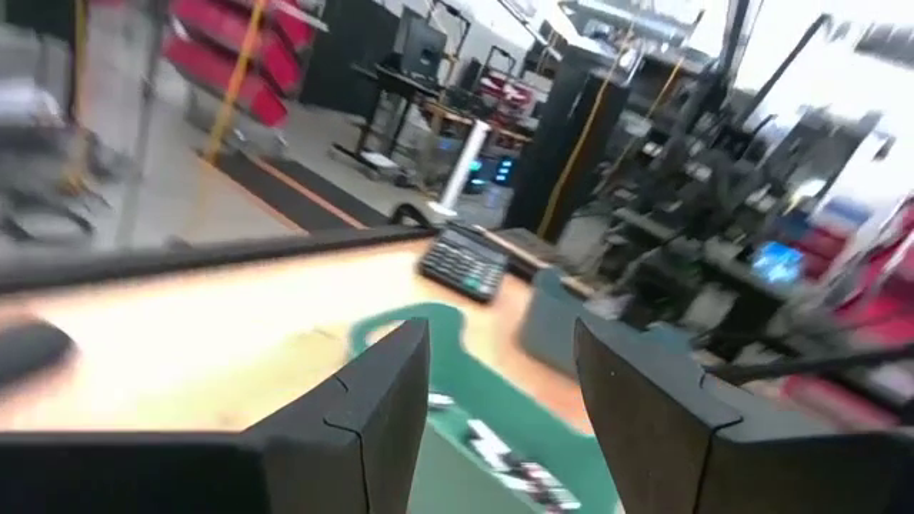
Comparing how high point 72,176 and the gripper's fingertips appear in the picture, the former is higher.
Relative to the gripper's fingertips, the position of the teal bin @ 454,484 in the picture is lower.
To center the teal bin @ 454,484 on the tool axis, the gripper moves 1.4 cm left and 14.3 cm down.
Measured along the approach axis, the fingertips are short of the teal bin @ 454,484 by 9.7 cm.
